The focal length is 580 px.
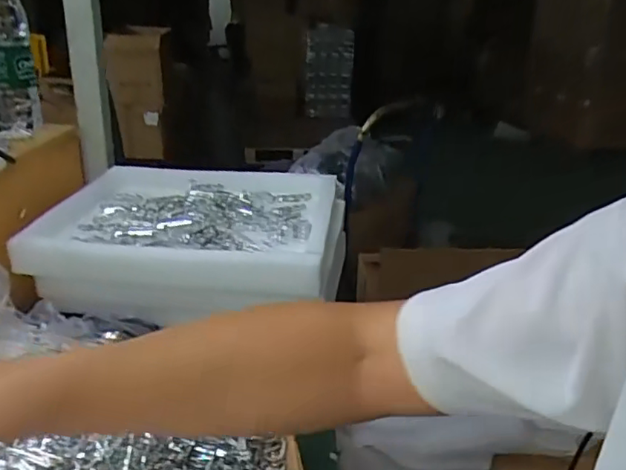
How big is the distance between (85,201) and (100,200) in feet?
0.069

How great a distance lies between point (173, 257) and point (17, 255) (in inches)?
6.84

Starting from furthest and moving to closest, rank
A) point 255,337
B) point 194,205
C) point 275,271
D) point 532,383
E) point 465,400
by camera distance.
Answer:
1. point 194,205
2. point 275,271
3. point 255,337
4. point 465,400
5. point 532,383

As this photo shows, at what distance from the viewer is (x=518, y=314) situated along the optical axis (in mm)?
308

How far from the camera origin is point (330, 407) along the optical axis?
0.395 m

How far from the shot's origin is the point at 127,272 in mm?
653

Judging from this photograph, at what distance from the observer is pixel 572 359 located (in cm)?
28.8

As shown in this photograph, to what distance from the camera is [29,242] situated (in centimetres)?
63.8

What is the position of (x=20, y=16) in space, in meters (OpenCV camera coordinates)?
(-0.376, -0.280, 0.750)

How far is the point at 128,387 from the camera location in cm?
35.0

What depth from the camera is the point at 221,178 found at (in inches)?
34.46

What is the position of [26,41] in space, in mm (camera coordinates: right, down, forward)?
(-369, -249, 751)

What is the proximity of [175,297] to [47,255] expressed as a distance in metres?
0.146

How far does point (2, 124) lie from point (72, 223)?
0.190m

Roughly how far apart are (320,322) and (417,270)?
4.693ft

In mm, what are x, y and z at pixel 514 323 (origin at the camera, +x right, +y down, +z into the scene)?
(108, 47, 308)

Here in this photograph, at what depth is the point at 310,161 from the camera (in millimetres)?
2183

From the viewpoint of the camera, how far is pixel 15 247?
64.1cm

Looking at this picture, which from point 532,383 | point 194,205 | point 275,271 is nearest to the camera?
point 532,383

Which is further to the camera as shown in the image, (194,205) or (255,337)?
(194,205)

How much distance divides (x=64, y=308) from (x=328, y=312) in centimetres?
43.5

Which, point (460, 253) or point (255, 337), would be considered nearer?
point (255, 337)

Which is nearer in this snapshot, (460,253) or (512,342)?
(512,342)
